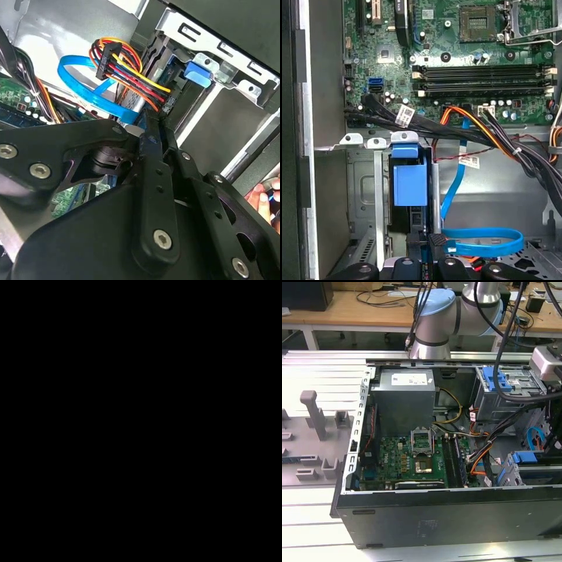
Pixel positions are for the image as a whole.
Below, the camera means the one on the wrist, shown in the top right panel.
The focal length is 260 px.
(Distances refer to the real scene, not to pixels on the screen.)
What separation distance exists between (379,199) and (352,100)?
0.167 meters

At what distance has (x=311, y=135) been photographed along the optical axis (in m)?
0.152

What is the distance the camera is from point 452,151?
1.060ft

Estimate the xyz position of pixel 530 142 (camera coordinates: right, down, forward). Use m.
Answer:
(0.130, 0.002, 0.313)

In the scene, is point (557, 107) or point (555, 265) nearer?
point (555, 265)

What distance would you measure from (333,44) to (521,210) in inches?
11.49

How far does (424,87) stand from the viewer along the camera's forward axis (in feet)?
0.959

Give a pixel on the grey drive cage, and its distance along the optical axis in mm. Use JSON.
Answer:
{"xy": [364, 202], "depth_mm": 316}

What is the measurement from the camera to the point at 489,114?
0.884ft

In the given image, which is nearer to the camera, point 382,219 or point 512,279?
point 512,279

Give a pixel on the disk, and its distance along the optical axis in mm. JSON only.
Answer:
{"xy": [409, 182], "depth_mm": 163}

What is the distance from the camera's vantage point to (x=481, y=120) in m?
0.258

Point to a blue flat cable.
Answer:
(486, 250)

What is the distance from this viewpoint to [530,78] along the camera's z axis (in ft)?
0.978

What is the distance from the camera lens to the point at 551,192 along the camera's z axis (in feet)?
0.712

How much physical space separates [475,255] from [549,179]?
10.8cm

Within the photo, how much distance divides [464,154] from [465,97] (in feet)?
0.252

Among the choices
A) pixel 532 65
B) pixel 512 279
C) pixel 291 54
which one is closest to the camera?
pixel 512 279

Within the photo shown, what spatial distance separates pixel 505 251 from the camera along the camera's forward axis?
16.2cm

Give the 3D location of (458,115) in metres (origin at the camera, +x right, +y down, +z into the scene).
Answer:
(0.041, -0.027, 0.289)
